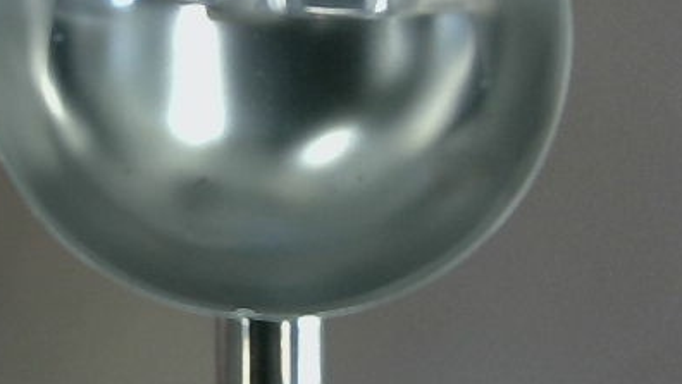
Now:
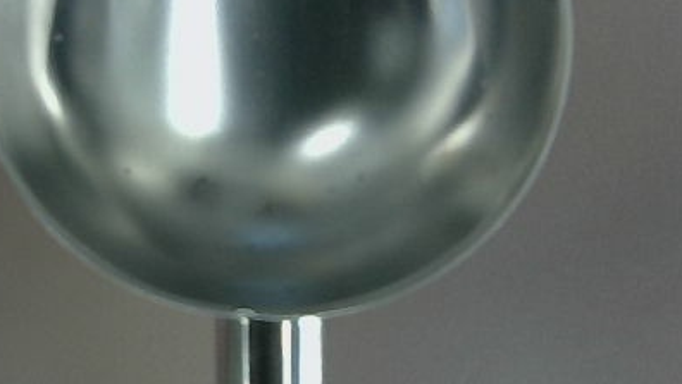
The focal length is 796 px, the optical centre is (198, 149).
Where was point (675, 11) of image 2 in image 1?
[648, 63]
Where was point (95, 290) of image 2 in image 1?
[58, 351]
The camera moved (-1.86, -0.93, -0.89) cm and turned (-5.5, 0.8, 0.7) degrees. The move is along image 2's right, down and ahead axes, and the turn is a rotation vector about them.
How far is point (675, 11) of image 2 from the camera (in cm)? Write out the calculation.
Match in image 1: (648, 63)
Lens distortion: small
With the camera's turn undone = (648, 63) rotated by (5.5, -0.8, -0.7) degrees = (639, -20)
Shift in x = 639 - 675 = -36 px
Pixels from centre = 639 - 198 = 441 px
Depth = (focal length * move right - pixels from centre * move ahead) / shift = (796 * (-1.86) - 441 * (-0.89)) / (-36) = (-1480.56 - (-392.49)) / (-36) = -1088.07 / (-36) = 30.2 cm
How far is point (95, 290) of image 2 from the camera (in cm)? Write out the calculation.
Match in image 1: (58, 351)
Lens distortion: small
With the camera's turn undone = (58, 351) rotated by (5.5, -0.8, -0.7) degrees = (51, 273)
Shift in x = 51 - 95 = -44 px
Pixels from centre = 51 - 198 = -147 px
Depth = (focal length * move right - pixels from centre * move ahead) / shift = (796 * (-1.86) - (-147) * (-0.89)) / (-44) = (-1480.56 - 130.83) / (-44) = -1611.39 / (-44) = 36.6 cm
